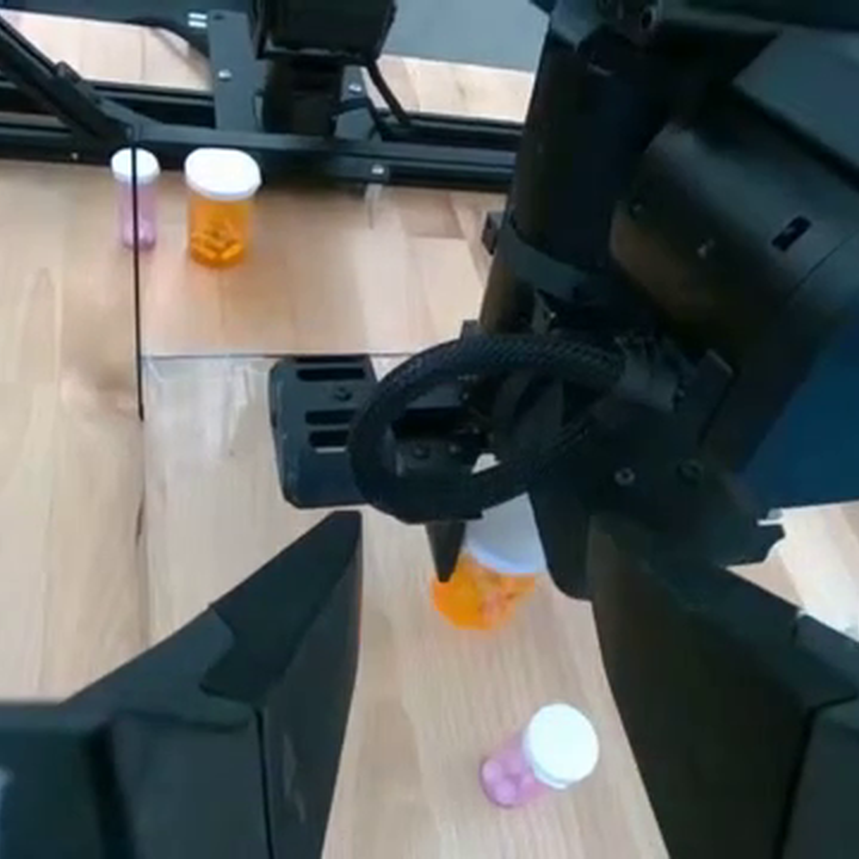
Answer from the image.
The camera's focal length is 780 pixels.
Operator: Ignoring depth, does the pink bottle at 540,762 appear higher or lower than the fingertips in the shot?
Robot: Lower
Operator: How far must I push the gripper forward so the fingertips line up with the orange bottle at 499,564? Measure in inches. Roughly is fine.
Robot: Around 7 inches
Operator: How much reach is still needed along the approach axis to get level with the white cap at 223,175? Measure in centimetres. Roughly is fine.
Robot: Around 40 centimetres
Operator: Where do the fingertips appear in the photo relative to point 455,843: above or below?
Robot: Above
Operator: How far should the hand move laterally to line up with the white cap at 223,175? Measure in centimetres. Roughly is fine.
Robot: 12 centimetres to the left
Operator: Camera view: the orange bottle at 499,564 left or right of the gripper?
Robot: Right
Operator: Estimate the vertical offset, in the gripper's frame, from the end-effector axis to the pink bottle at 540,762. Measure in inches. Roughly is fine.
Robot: 6 inches down
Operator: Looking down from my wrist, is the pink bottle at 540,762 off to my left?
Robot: No
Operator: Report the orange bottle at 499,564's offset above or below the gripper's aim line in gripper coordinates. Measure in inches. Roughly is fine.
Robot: 4 inches down
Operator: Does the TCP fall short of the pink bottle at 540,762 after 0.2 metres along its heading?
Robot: No
